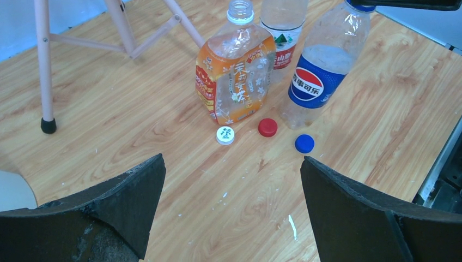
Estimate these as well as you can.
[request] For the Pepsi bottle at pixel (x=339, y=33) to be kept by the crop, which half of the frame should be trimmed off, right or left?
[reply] left
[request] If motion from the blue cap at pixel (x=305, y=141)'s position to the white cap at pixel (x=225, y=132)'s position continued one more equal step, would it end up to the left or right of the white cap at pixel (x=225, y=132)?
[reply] left
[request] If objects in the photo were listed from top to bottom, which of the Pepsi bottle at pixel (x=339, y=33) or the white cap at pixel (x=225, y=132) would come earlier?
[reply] the Pepsi bottle
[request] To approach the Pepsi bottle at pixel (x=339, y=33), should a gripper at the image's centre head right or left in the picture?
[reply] right
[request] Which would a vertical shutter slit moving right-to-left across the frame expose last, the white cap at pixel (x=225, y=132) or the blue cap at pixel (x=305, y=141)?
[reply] the white cap
